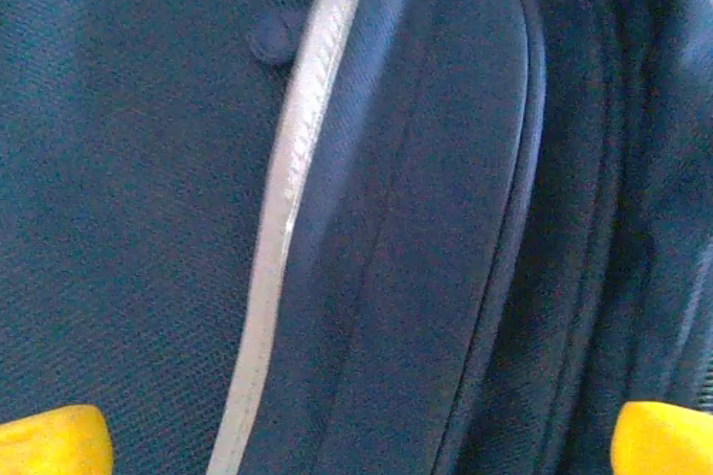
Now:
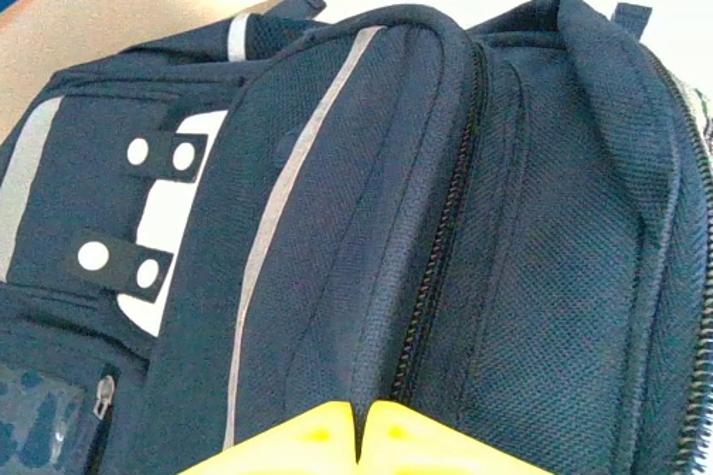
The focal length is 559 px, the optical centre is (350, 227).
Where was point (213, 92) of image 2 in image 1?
out of view
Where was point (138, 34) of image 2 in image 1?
out of view
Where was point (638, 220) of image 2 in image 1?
moved
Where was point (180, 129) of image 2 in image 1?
out of view
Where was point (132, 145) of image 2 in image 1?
out of view
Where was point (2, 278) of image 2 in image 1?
out of view
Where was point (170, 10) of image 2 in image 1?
out of view
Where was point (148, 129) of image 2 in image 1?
out of view
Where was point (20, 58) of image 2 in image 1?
out of view
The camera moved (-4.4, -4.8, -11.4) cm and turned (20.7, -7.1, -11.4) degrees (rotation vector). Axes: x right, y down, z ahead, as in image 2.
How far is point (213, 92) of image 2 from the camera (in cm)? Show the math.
Same point in image 1: out of view, so can't triangulate
Depth ≈ 31.2 cm
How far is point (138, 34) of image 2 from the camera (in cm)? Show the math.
Same point in image 1: out of view, so can't triangulate
Depth ≈ 43.9 cm
